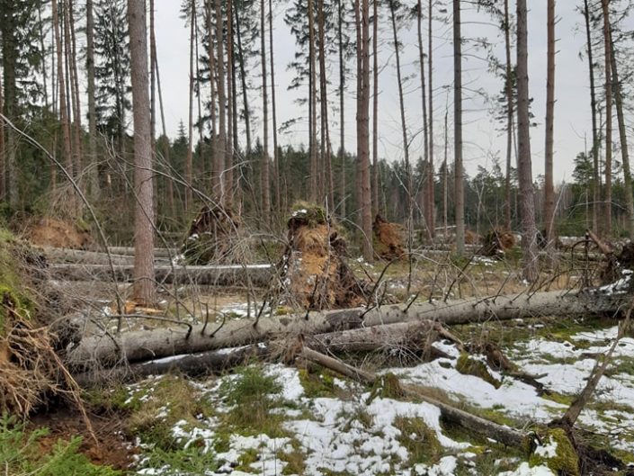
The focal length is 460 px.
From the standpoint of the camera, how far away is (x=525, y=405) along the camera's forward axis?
438 cm

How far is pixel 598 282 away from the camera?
810 cm

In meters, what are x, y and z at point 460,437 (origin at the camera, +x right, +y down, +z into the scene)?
(1.15, 1.60, 3.66)

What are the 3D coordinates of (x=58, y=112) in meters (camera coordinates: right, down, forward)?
(-12.31, -5.99, 21.95)

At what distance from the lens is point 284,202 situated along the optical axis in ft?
25.4

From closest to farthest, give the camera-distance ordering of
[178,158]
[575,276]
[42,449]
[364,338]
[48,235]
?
1. [42,449]
2. [364,338]
3. [575,276]
4. [48,235]
5. [178,158]

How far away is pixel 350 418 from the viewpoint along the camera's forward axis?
3853 mm

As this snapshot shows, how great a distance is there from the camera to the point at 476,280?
10126mm

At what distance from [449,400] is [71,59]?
20582 mm

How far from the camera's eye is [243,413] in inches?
153

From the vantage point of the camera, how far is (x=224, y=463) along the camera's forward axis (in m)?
3.25

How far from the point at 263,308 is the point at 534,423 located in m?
2.68

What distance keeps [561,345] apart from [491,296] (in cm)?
110

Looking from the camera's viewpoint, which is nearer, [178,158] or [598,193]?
[598,193]

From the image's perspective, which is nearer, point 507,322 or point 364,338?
point 364,338

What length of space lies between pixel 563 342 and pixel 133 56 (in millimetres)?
7555

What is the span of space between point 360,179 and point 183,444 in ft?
35.0

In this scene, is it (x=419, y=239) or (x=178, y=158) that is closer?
(x=419, y=239)

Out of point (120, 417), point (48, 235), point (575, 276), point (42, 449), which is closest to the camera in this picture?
point (42, 449)

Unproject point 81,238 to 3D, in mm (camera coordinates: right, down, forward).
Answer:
(-6466, 25, 12666)

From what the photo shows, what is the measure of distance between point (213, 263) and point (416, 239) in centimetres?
909

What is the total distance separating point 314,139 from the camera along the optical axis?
2046 cm

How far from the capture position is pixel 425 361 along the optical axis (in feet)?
17.2
